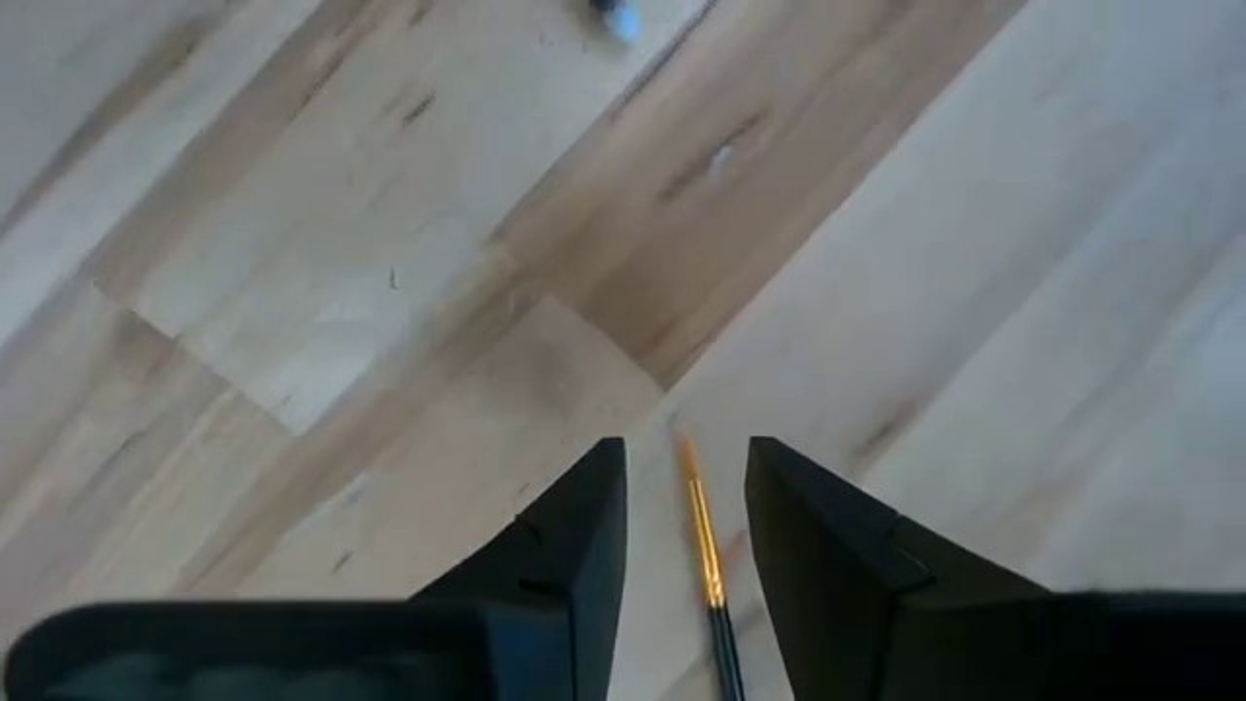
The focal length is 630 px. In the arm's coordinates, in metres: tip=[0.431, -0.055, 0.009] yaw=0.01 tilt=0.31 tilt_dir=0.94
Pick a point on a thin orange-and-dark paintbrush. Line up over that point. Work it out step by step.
Thin orange-and-dark paintbrush: at (709, 565)
Going straight down, the gripper lands at: (676, 437)
Error right in the picture ~ 0.008 m
Error up in the picture ~ -0.027 m
Picture right, in the arm's axes = (cos(yaw), sin(yaw)) = (cos(0.01), sin(0.01)) = (1.000, 0.010)
Picture up, in the arm's axes = (-sin(yaw), cos(yaw)) = (-0.010, 1.000)
Move = error right * picture right + error up * picture up = 0.008 * (1.000, 0.010) + (-0.027) * (-0.010, 1.000) = (0.008, -0.027) m
New position = tip + move = (0.431, -0.055) + (0.008, -0.027) = (0.439, -0.082) m
Length of the move = sqrt(0.008**2 + (-0.027)**2) = 0.028 m
Already lined up (within 0.02 m)? 0.028 >= 0.02, so no
